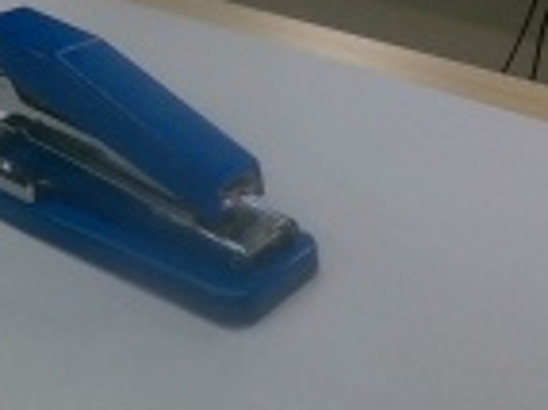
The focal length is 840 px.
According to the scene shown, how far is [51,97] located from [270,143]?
0.360 ft

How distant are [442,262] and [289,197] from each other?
0.061 metres

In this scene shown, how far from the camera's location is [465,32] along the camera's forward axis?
1514 millimetres

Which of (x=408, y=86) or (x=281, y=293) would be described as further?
(x=408, y=86)

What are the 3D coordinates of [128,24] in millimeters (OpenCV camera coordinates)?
(-81, -99, 462)

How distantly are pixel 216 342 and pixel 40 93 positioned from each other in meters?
0.104

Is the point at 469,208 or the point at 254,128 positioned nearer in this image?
the point at 469,208

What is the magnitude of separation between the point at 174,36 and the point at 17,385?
10.89 inches

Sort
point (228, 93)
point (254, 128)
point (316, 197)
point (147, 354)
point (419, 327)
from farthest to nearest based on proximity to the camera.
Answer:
point (228, 93) → point (254, 128) → point (316, 197) → point (419, 327) → point (147, 354)

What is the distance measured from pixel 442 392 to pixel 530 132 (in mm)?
185

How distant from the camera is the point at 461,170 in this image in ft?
1.141

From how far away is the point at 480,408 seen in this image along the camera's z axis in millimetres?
228

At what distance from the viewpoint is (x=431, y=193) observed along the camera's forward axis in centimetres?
32.9

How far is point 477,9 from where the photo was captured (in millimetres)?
1491

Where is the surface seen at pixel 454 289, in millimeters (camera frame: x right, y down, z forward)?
(56, 27, 275)

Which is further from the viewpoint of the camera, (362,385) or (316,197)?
(316,197)

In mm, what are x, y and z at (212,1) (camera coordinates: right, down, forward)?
(-44, -137, 580)

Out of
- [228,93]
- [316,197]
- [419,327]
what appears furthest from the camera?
[228,93]

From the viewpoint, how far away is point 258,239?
25.6 cm

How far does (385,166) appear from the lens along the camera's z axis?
34.4cm

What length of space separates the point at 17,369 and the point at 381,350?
4.07 inches

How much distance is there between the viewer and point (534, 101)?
0.474m

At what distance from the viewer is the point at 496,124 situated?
386 millimetres
